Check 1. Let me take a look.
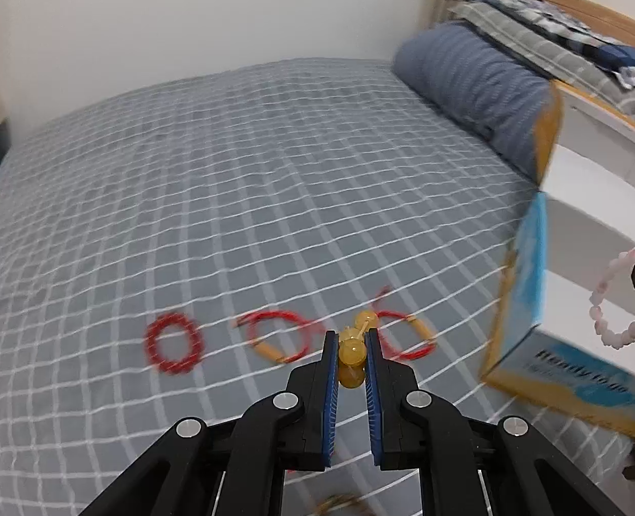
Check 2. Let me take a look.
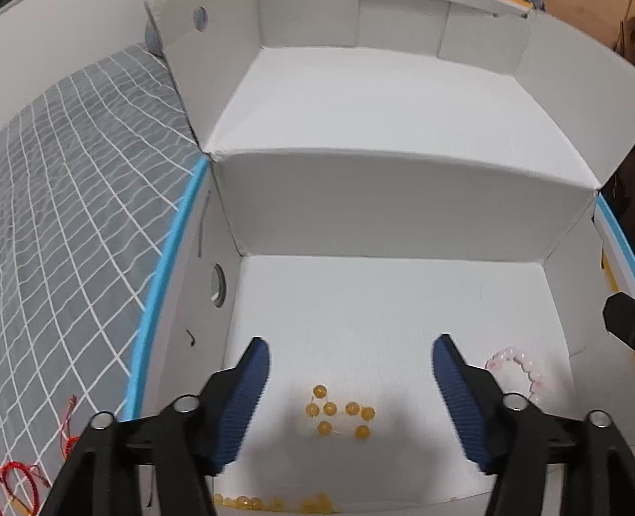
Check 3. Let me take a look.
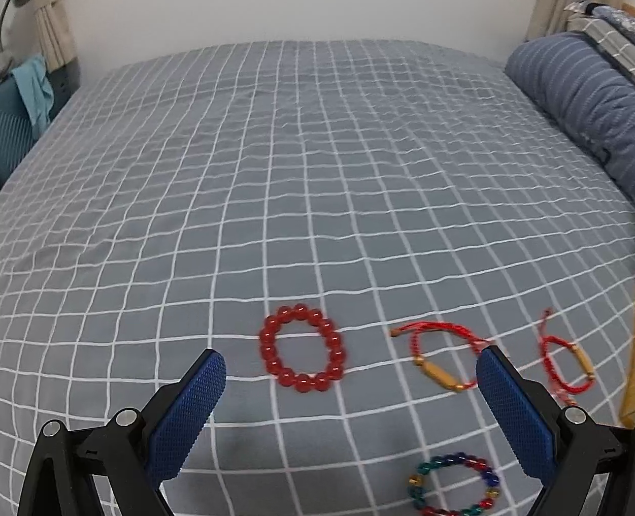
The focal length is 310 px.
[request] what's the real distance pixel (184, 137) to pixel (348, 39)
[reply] 66 cm
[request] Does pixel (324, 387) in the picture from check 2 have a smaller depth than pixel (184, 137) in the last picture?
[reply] Yep
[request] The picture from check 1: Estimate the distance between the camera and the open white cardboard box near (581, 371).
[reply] 19 cm
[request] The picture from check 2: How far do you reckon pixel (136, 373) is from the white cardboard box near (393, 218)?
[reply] 21 cm
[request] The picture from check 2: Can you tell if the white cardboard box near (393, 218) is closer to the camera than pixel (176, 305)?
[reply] Nope
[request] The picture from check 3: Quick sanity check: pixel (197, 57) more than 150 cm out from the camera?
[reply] Nope
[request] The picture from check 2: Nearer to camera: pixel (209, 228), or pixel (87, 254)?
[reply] Pixel (209, 228)
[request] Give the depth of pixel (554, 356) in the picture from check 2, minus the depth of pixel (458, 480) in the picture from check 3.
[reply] 6 cm
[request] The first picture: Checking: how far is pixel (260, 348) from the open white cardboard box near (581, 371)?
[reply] 31 cm
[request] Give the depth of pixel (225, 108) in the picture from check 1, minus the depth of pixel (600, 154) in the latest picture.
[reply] 26 cm
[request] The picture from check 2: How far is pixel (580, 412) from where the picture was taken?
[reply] 19 cm
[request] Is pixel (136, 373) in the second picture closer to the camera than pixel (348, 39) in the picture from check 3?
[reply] Yep
